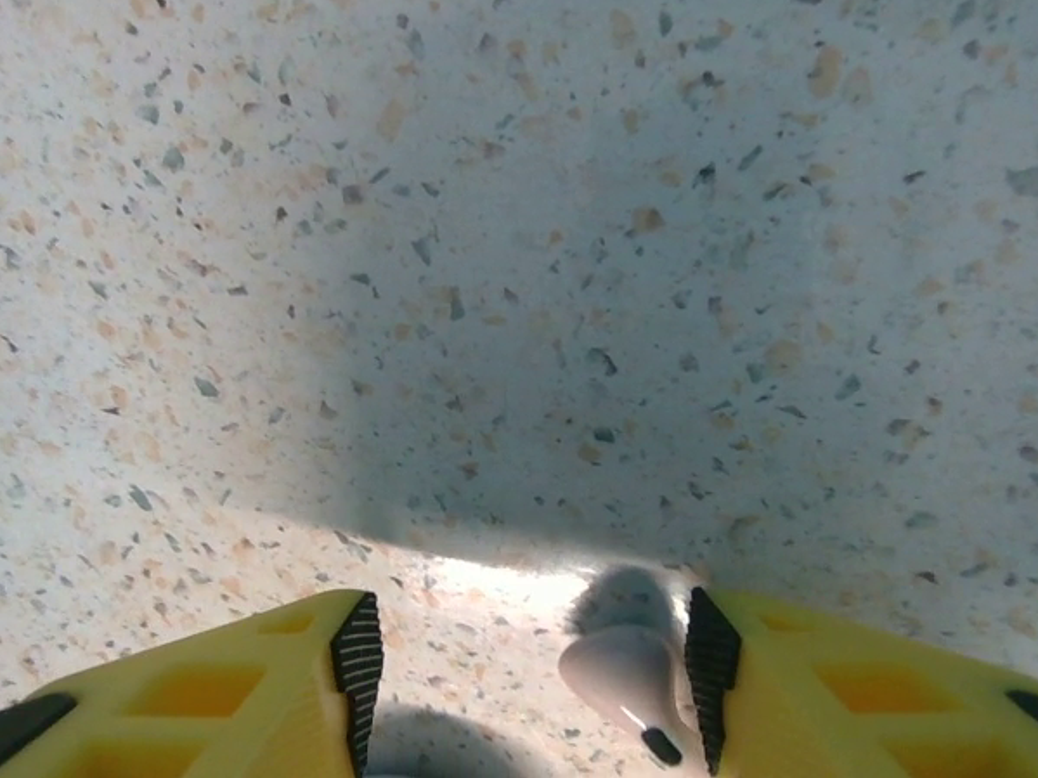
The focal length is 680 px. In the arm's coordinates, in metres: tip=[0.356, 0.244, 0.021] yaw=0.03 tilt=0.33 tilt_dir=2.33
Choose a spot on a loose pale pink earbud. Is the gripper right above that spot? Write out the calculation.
Loose pale pink earbud: at (629, 676)
Going straight down, the gripper lands at: (547, 584)
Error right in the picture ≈ 0.014 m
Error up in the picture ≈ -0.006 m
Picture right, in the arm's axes = (cos(yaw), sin(yaw)) = (cos(0.03), sin(0.03)) = (1.000, 0.030)
Picture up, in the arm's axes = (-sin(yaw), cos(yaw)) = (-0.030, 1.000)
Move = error right × picture right + error up × picture up = 0.014 × (1.000, 0.030) + (-0.006) × (-0.030, 1.000) = (0.014, -0.006) m
Target = tip + move = (0.356, 0.244) + (0.014, -0.006) = (0.370, 0.238) m
Length of the move = √(0.014² + (-0.006)²) = 0.015 m
Lined up (within 0.02 m)? 0.015 < 0.02, so yes
